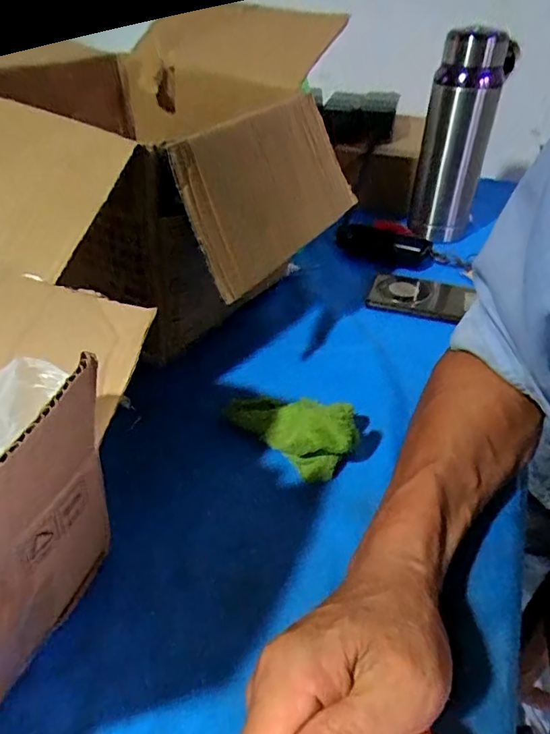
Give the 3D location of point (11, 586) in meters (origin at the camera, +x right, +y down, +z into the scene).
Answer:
(-0.113, 0.094, 0.222)

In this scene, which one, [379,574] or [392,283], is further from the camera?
[392,283]

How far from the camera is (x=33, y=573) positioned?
23.5cm

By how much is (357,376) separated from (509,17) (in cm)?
70.6

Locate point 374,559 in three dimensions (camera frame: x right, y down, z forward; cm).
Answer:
(5.0, 9.6, 25.7)

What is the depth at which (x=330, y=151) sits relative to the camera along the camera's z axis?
482 millimetres

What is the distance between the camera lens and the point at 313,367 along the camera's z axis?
0.48 metres

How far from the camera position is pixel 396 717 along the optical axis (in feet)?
0.61

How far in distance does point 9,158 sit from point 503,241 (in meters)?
0.34

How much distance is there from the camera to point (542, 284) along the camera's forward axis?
26.4 centimetres

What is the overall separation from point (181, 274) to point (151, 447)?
0.448ft

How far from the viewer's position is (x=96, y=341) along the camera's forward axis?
28.7 cm

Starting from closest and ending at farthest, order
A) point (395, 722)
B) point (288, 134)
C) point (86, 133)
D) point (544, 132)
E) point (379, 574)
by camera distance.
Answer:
point (395, 722) < point (379, 574) < point (86, 133) < point (288, 134) < point (544, 132)

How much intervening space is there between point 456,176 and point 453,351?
361mm

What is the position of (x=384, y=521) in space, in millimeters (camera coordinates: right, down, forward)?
(60, 85, 283)

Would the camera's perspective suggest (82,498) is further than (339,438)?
No

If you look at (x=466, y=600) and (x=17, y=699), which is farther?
(x=466, y=600)

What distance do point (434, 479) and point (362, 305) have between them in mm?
283

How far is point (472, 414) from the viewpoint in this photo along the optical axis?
1.084 feet

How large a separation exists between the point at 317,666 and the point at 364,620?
0.089 ft

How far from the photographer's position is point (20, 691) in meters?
0.26

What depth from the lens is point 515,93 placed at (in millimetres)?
853

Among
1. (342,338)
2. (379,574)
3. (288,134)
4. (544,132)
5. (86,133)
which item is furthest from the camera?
(544,132)
